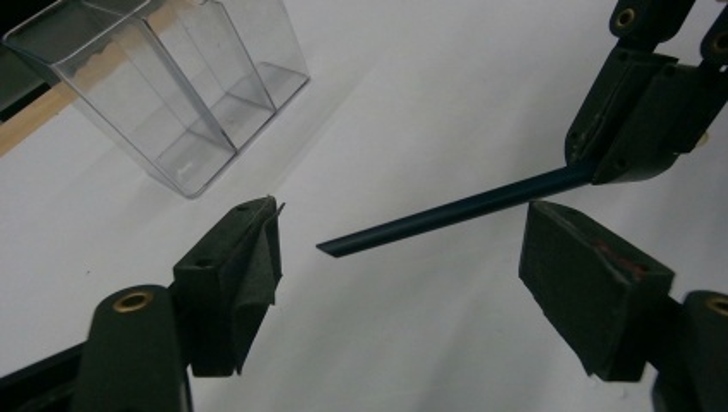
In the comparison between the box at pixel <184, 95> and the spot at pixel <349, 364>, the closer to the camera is the spot at pixel <349, 364>.
